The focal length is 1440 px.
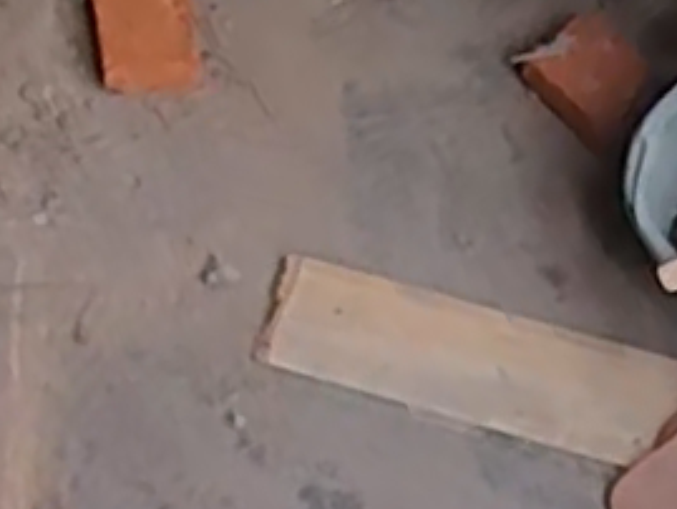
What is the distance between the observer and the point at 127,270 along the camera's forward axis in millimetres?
1561

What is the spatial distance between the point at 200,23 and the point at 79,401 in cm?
45.1

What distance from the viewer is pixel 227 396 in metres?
1.481

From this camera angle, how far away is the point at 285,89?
164.8 cm

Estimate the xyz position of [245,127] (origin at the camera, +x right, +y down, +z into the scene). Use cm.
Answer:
(-10.3, -14.2, 162.3)

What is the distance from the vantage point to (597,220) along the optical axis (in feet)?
5.004

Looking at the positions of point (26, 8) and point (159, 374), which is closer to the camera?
point (159, 374)

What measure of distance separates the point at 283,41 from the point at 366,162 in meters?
0.178

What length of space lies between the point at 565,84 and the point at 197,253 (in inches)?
17.13

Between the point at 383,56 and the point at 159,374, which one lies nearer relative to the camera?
the point at 159,374

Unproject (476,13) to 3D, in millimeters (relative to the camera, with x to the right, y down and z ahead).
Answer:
(162, -282, 1676)

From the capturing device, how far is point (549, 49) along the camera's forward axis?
5.117 feet

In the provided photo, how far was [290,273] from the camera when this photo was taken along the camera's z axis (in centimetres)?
152.9

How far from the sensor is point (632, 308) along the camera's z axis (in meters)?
1.464

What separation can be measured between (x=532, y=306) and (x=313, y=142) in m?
0.317

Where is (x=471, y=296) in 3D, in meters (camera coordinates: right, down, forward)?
(0.140, 0.043, 1.509)

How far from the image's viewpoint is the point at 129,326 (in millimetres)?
1524

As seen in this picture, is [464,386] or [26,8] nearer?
[464,386]

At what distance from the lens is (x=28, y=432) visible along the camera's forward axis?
1.498 metres

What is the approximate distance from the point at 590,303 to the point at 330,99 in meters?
0.386

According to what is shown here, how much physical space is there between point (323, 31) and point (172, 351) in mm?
414
